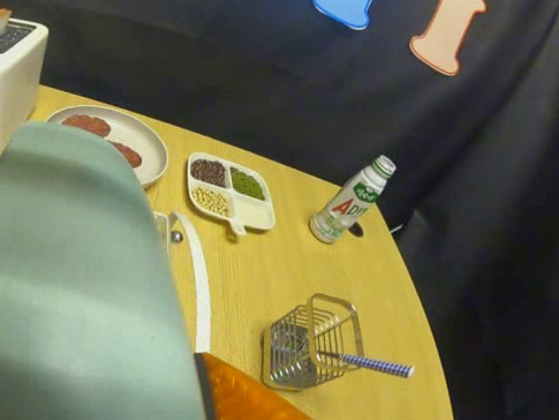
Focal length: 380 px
> At what distance from the camera does the spot at pixel (218, 134) appear?
Looks like 809 millimeters.
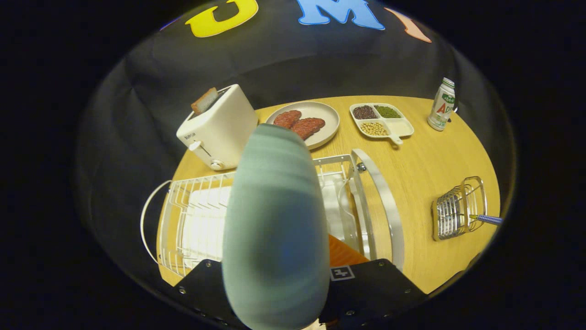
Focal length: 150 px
> At what distance from the camera does the spot at pixel (198, 128) appear?
Looks like 221 millimeters.
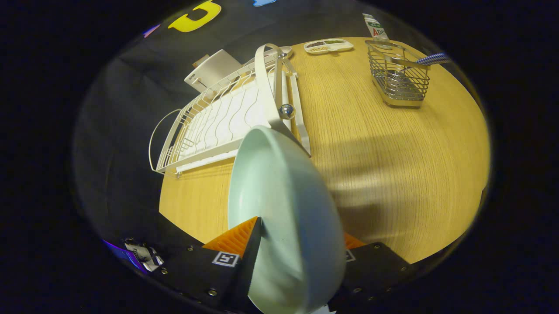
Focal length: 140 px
> At what distance from the camera does the spot at pixel (386, 124) appear?
Looks like 150 millimeters.
